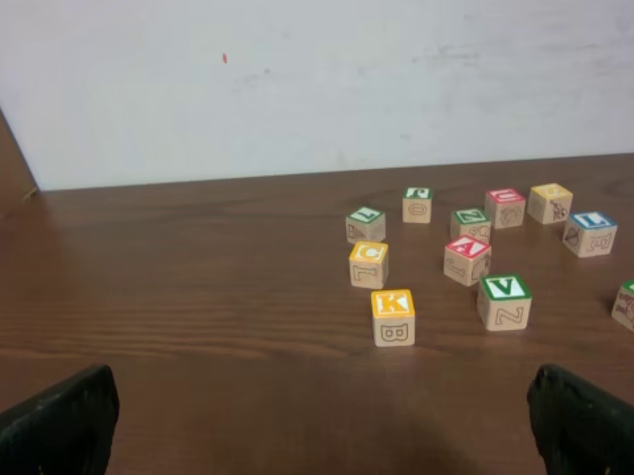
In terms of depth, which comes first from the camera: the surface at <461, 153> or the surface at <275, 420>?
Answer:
The surface at <275, 420>
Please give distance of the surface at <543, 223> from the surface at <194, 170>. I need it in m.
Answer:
0.475 m
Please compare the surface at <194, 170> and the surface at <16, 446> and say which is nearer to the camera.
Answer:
The surface at <16, 446>
